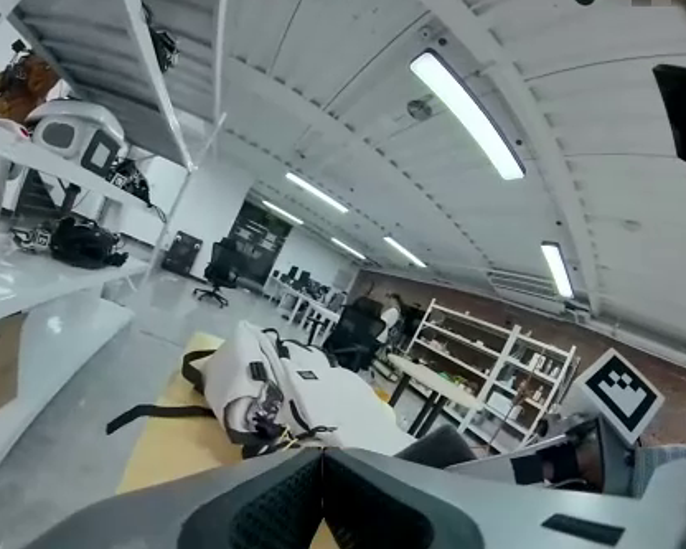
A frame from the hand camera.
Would you say point (418, 333) is behind point (271, 398), depth-wise, from the camera's view? (Y/N)
Y
How far is point (276, 441) from where the picture was taken?
279 millimetres
Okay, how far behind point (236, 424) does point (482, 401) sit?
3306 millimetres
